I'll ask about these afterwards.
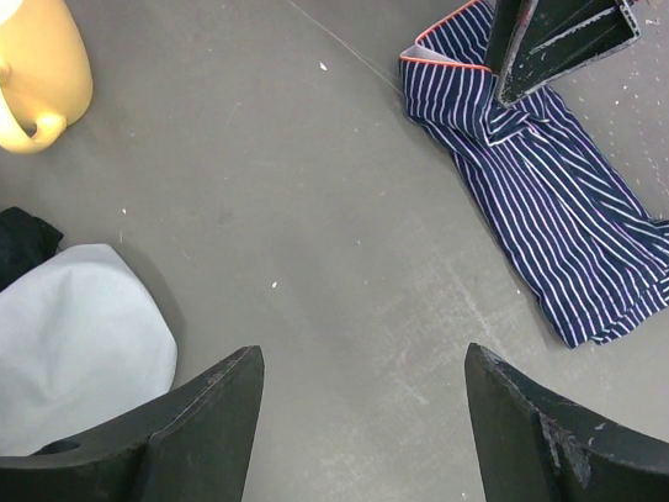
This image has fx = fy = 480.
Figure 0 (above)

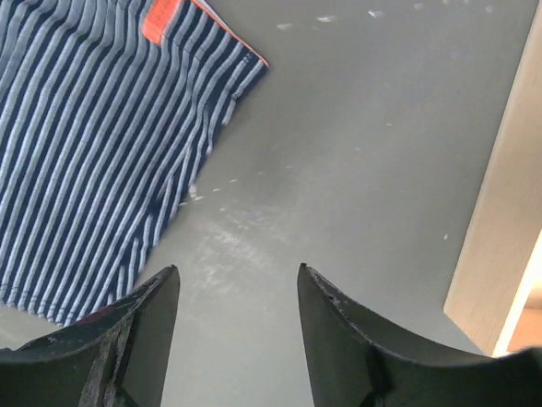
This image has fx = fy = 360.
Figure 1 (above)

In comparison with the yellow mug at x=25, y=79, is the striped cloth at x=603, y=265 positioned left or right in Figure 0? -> right
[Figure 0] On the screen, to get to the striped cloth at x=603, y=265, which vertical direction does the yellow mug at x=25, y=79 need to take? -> down
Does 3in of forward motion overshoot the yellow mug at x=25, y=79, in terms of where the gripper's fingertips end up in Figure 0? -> no
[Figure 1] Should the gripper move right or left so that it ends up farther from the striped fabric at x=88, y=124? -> right
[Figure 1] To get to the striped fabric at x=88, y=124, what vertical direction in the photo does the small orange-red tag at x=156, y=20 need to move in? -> down
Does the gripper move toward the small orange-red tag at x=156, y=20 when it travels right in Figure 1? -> no
